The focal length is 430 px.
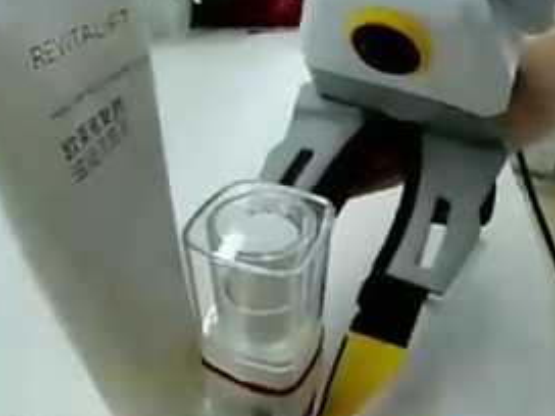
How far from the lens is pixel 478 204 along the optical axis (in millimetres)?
145

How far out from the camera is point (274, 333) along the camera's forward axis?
93 mm

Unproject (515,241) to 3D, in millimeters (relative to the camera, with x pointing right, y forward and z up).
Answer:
(174, 283, -22)

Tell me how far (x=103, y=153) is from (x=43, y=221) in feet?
0.059

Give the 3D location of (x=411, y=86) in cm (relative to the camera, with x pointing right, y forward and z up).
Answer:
(4.4, 13.6, 4.1)

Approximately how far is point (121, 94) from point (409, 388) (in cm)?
17.7

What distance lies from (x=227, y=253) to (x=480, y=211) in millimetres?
106

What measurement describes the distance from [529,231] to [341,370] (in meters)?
0.236

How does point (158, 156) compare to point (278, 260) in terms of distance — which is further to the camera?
point (158, 156)

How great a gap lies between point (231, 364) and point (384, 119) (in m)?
0.112

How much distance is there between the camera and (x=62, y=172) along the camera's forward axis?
0.233 ft

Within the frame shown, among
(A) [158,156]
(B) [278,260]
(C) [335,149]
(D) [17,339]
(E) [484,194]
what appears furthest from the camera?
(D) [17,339]

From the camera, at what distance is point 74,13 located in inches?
2.66

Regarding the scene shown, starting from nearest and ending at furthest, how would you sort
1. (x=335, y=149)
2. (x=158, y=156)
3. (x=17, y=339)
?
1. (x=158, y=156)
2. (x=335, y=149)
3. (x=17, y=339)

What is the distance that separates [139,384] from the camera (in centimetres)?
10.9

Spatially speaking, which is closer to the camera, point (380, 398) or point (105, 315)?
point (105, 315)

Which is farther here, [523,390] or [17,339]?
[17,339]

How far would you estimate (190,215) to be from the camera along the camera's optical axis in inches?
11.86

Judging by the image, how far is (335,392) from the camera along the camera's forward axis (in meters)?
0.136

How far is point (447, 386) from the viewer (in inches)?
7.34

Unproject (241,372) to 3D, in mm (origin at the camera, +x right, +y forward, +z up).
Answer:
(-9, 98, -39)

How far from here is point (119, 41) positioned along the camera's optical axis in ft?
0.270

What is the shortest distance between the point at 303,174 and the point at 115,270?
96 millimetres
